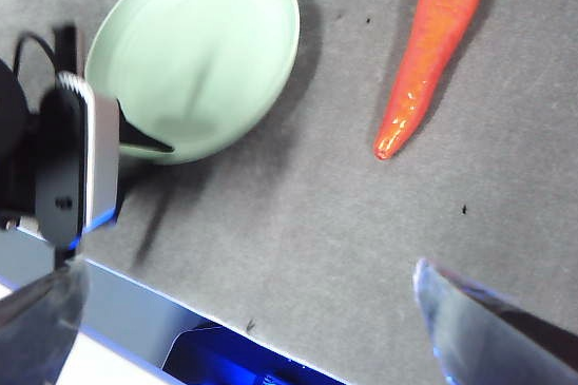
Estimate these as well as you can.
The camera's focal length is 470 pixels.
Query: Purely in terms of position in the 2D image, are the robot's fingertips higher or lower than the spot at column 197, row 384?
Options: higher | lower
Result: higher
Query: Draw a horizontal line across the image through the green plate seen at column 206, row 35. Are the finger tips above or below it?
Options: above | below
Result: below
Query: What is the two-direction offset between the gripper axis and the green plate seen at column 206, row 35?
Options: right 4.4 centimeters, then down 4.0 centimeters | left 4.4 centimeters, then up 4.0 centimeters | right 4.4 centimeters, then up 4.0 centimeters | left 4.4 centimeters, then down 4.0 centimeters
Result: left 4.4 centimeters, then up 4.0 centimeters
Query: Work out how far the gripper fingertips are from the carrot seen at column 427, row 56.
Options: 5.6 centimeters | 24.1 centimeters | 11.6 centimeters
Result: 24.1 centimeters
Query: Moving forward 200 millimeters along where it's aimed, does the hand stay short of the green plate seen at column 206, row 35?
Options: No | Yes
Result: Yes
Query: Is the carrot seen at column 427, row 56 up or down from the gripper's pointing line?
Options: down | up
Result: up
